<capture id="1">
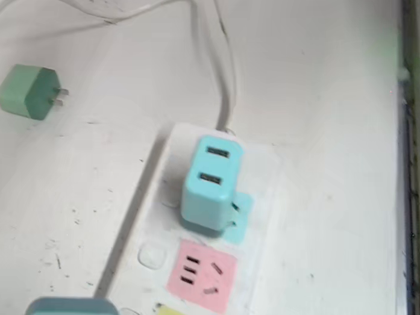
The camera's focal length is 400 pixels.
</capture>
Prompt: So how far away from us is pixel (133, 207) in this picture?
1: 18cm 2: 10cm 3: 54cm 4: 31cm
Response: 4

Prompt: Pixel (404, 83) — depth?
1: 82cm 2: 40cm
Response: 2

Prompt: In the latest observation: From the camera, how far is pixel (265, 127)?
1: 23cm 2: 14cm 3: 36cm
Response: 3

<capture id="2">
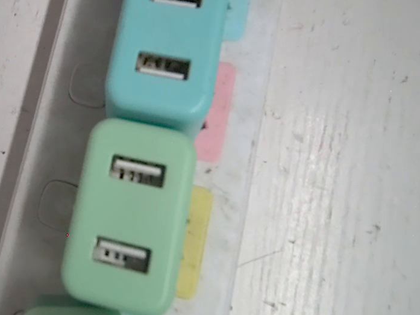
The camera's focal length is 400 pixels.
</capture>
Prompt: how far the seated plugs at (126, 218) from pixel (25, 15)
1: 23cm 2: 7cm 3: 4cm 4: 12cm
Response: 4

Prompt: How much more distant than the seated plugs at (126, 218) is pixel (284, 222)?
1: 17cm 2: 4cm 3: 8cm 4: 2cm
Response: 3

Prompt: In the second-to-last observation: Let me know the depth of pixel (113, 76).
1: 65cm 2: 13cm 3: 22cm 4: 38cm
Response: 4

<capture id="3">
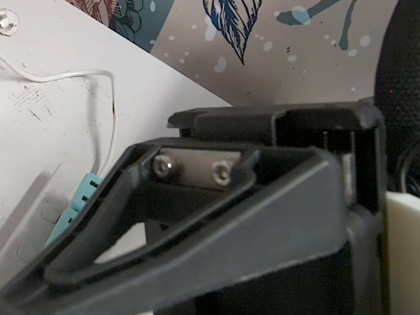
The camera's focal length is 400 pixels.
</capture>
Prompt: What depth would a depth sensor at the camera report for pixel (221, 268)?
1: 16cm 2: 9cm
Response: 2

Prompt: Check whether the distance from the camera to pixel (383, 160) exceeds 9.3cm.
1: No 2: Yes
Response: 2

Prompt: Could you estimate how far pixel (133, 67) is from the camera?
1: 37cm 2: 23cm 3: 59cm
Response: 3

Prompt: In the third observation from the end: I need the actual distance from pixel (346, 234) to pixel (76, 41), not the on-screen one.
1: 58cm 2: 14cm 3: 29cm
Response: 3

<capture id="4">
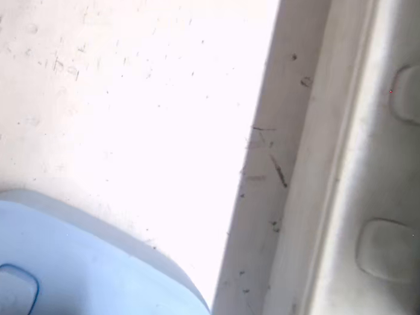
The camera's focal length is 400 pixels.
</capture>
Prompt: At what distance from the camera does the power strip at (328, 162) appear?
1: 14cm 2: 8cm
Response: 1

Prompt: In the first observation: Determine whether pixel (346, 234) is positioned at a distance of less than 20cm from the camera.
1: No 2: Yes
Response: 1

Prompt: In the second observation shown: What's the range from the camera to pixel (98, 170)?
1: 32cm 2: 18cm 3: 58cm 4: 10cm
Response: 4

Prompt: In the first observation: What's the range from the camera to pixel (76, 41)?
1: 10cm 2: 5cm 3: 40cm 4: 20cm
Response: 3

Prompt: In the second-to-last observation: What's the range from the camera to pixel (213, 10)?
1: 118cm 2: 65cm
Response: 2

